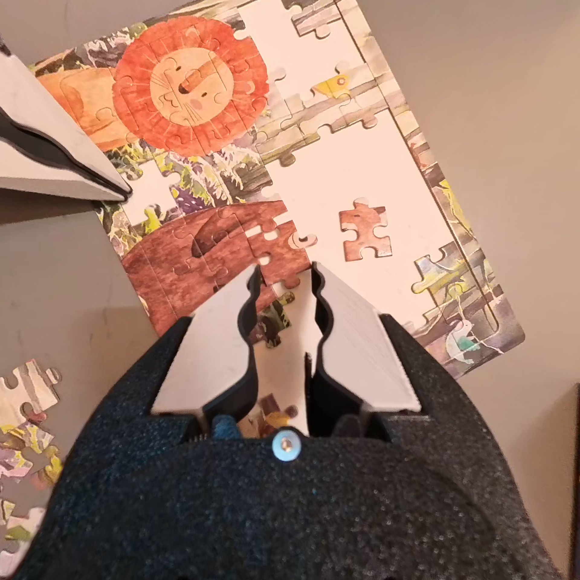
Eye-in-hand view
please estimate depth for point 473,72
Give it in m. Somewhere near 0.170 m.
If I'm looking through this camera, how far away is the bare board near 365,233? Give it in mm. Close to 163 mm.
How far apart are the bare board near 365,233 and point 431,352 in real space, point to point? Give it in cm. 9.0 cm
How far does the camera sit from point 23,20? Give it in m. It's 0.155 m away.
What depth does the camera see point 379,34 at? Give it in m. Maybe 0.167 m.
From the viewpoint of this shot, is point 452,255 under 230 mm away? Yes
